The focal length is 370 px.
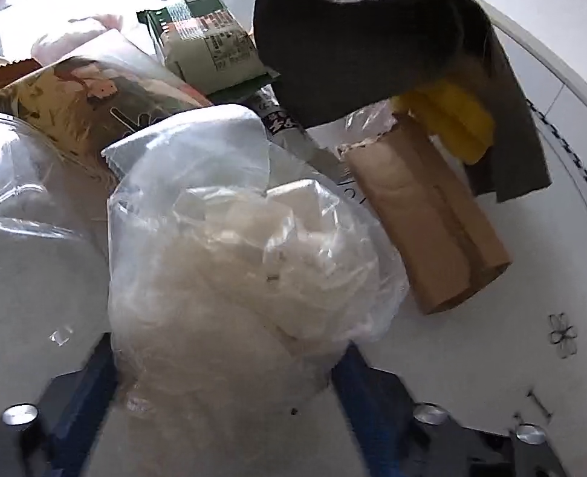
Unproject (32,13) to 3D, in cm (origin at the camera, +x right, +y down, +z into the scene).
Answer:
(-29.3, -27.9, 30.4)

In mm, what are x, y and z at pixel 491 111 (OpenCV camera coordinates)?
(93, -58, 149)

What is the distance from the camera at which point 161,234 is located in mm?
83

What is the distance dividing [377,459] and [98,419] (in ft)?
0.215

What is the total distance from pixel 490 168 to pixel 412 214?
6.3 cm

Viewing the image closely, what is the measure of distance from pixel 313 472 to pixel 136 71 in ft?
0.522

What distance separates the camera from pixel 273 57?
17.1 centimetres

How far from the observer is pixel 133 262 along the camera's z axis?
0.084 metres

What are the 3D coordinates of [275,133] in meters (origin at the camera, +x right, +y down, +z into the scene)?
(-0.007, -0.050, 0.173)

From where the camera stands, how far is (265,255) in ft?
0.271

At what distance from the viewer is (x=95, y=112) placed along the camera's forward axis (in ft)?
0.349

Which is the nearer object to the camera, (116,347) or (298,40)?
(116,347)

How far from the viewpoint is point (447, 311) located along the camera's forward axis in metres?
0.172

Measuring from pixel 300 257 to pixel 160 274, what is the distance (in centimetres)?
3.2

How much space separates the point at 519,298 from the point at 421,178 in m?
0.101

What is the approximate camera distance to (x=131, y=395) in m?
0.087

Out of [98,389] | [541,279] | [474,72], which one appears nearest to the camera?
[98,389]

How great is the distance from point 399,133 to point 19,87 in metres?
0.167

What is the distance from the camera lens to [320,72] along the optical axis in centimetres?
16.5

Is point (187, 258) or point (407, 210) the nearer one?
point (187, 258)

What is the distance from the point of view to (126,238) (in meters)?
0.086

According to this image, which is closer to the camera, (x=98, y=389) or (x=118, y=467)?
(x=98, y=389)

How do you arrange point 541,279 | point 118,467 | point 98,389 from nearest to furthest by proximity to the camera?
point 98,389 → point 118,467 → point 541,279
